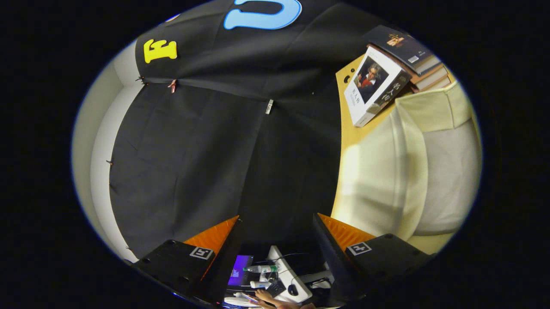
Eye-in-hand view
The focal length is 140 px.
Operator: Which one is more distant from the lens: the wooden table @ column 350, row 128 or the book @ column 374, row 86?
Robot: the wooden table
Operator: If I drew a straight line from the book @ column 374, row 86 to the wooden table @ column 350, row 128, how long would it be (millimeters)?
Robot: ~255 mm
Operator: For this image, determine the depth of pixel column 381, row 150. Use millimeters.
Robot: ~332 mm
Operator: Which is the closer of the two, pixel column 191, row 83 or pixel column 210, row 67?
Robot: pixel column 210, row 67
Operator: In this image, which is closer: pixel column 259, row 68 or pixel column 278, row 222?
Robot: pixel column 259, row 68
Operator: What's the depth of pixel column 219, row 162 in this frame (millimeters)?
Robot: ~698 mm
